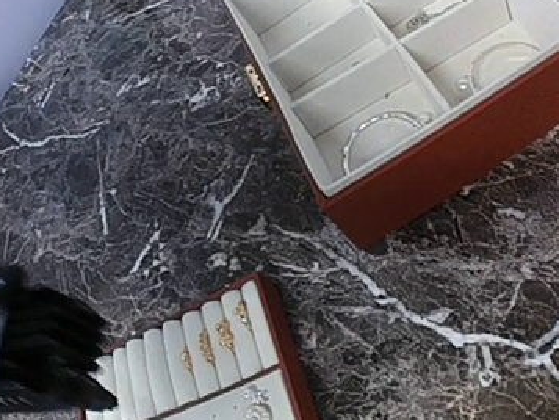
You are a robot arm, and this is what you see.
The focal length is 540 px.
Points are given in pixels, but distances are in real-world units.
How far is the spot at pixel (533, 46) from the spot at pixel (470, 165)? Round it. around 10 centimetres
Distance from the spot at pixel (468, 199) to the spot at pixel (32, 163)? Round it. around 46 centimetres
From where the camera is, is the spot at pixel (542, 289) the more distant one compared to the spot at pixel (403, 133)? no
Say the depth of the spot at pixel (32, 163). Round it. around 54 centimetres
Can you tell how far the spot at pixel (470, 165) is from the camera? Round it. around 28 centimetres
